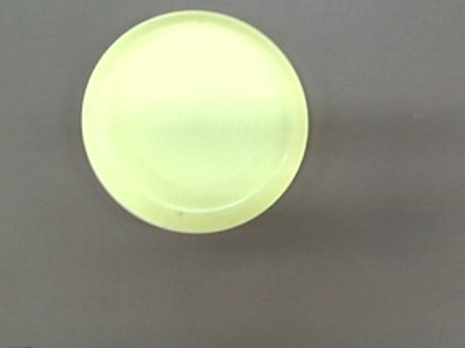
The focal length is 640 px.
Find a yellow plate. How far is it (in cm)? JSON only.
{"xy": [194, 100], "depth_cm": 53.3}
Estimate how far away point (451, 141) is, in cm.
54.2
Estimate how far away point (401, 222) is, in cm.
55.6
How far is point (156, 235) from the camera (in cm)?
55.8
